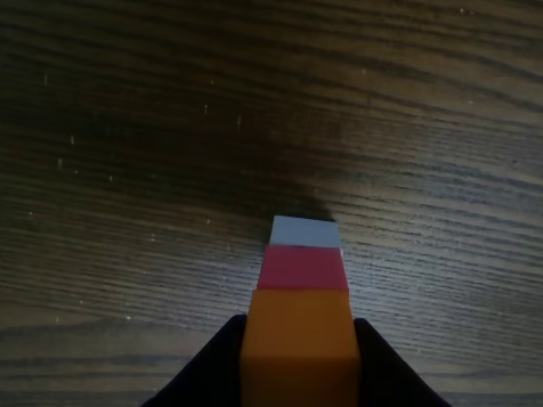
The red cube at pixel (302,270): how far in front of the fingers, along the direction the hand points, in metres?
About 0.017 m.
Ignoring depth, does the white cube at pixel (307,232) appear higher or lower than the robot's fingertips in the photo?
Higher.
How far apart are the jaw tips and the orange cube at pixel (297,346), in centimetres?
About 2.1 cm.
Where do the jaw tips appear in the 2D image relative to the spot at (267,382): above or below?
Above.
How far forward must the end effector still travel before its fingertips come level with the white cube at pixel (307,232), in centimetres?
About 4.9 cm.
